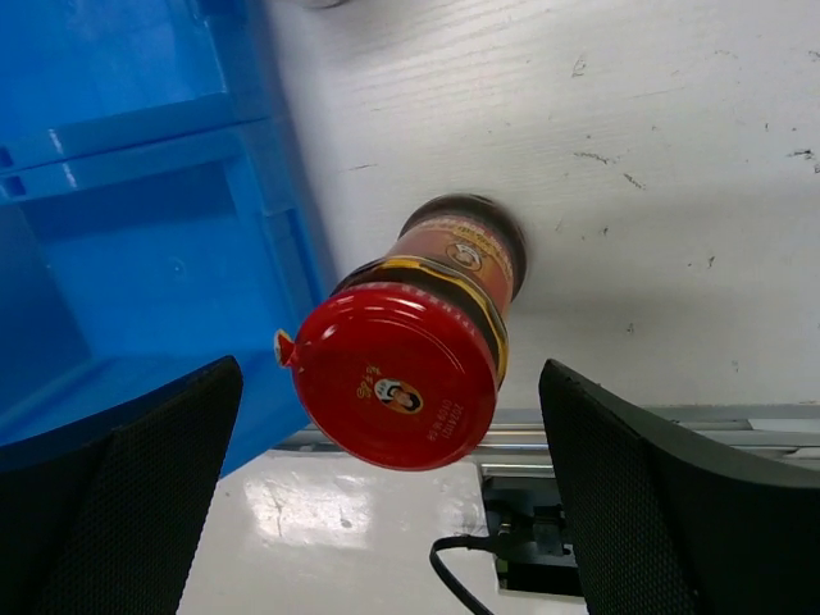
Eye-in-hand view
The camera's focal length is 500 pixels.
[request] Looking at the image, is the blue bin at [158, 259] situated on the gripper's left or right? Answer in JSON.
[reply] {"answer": "left"}
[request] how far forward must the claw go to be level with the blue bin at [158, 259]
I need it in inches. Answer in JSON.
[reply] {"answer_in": 6.0}
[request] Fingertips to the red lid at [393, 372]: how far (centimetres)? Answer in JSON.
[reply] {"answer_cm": 0.2}
